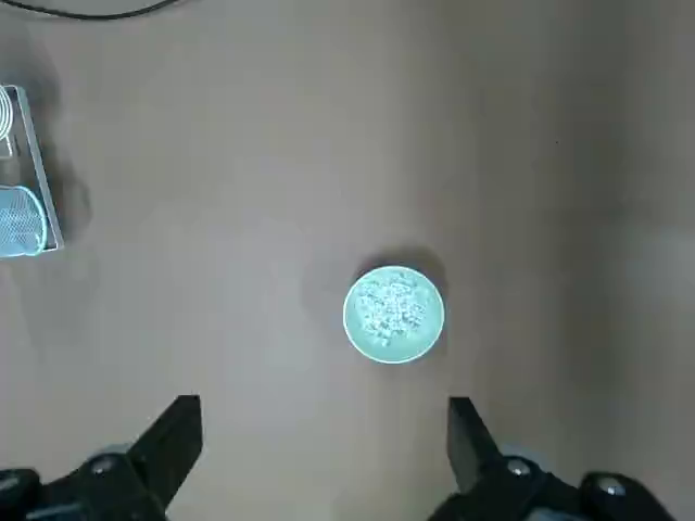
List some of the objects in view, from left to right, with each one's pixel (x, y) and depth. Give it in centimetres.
1. metal dish rack: [21, 163], 59.7 cm
2. light blue mesh cup: [23, 219], 58.1 cm
3. light green bowl: [393, 314], 59.7 cm

